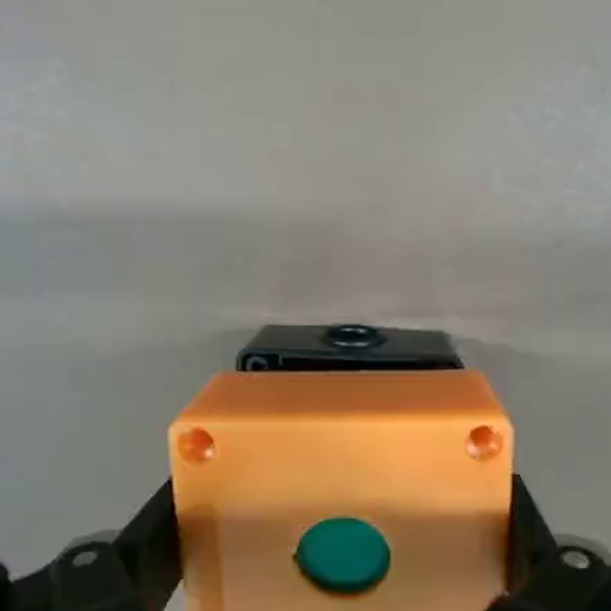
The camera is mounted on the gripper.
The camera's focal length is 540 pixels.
Question: gripper cam: up or down to line up with the orange button box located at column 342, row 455?
Answer: up

Question: How far are the pincers' tips from the green button?
Answer: approximately 36 millimetres

